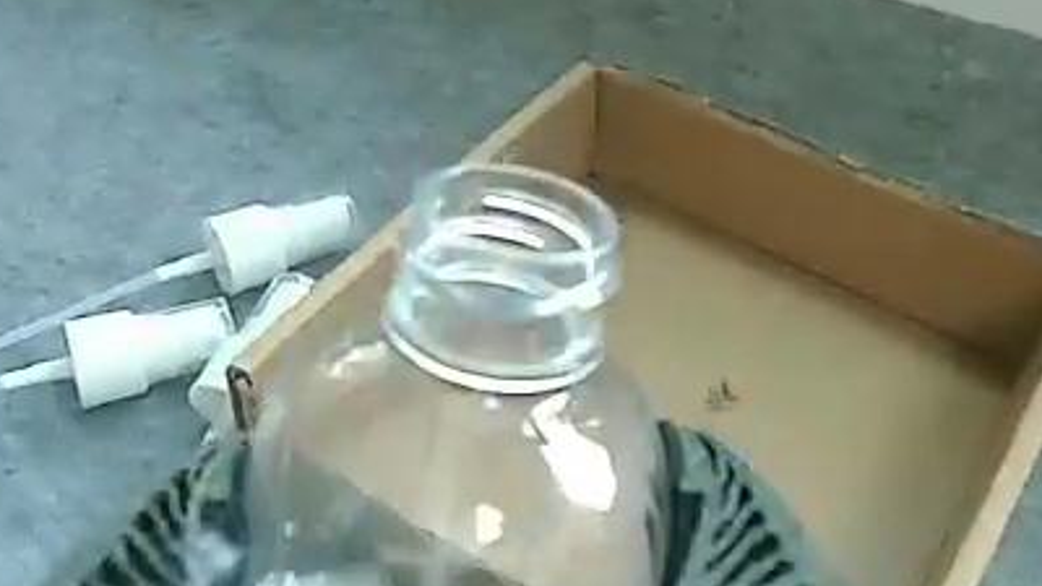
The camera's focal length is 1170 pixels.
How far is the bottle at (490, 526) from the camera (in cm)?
11.1
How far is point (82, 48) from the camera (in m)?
0.422
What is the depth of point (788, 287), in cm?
34.0
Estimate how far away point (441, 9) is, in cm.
44.6
